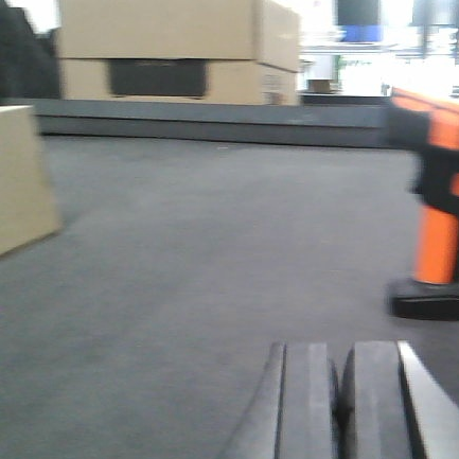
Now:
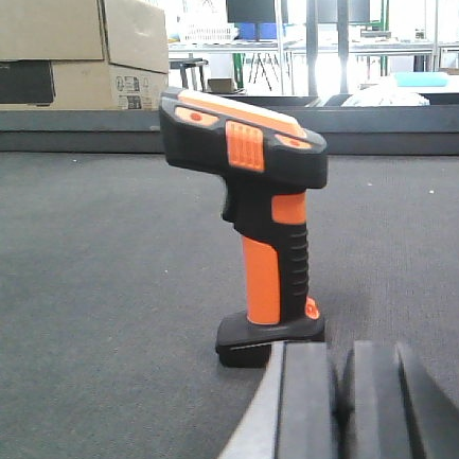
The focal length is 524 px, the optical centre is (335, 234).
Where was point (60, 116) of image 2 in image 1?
[213, 108]
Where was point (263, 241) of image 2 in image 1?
[445, 210]
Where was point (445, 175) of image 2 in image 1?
out of view
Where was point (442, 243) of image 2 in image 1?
out of view
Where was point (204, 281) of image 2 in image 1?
[360, 251]
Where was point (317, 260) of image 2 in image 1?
hidden
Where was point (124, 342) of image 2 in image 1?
[307, 292]
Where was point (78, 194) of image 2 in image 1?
[235, 176]
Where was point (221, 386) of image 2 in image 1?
[395, 330]
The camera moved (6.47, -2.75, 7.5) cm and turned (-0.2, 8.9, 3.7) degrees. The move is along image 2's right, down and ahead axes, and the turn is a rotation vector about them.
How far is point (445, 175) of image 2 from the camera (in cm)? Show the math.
In image 1: out of view, so can't triangulate
Depth by eye: about 80.4 cm
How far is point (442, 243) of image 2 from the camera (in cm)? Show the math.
In image 1: out of view, so can't triangulate
Depth by eye: about 56.9 cm
